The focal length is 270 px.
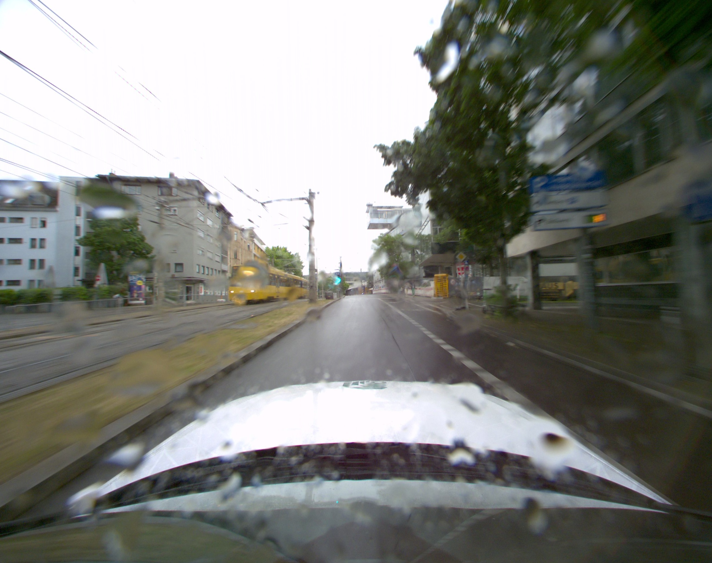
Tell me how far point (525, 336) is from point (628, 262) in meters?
9.17

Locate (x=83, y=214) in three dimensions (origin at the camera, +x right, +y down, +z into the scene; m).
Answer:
(-37.13, -8.57, 35.59)

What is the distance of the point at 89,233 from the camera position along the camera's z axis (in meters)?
35.6

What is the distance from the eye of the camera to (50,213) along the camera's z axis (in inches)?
1381

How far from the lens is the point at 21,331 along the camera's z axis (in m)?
9.42

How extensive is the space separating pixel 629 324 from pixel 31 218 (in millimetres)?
58016

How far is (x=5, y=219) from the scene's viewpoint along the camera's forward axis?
116ft

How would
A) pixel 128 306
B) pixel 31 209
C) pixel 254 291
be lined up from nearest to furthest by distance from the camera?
1. pixel 254 291
2. pixel 128 306
3. pixel 31 209

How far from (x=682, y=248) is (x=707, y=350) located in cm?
340

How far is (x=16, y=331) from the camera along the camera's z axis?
9360 mm

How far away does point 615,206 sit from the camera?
850cm

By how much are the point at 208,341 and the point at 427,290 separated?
24.6 m

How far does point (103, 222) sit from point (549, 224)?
42.0 m

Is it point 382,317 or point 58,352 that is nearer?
point 58,352

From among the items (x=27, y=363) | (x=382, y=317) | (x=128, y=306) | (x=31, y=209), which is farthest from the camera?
(x=31, y=209)

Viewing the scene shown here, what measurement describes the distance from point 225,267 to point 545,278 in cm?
5139

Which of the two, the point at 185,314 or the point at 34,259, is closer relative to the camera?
the point at 185,314

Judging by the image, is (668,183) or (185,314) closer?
(668,183)

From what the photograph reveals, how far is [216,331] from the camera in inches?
316

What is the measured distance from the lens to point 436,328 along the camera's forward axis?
29.7 ft

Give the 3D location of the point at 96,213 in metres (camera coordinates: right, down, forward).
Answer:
(-30.47, -7.53, 30.73)

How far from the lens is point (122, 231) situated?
3320 centimetres

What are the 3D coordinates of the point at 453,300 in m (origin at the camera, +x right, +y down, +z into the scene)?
(7.96, 1.76, 22.95)
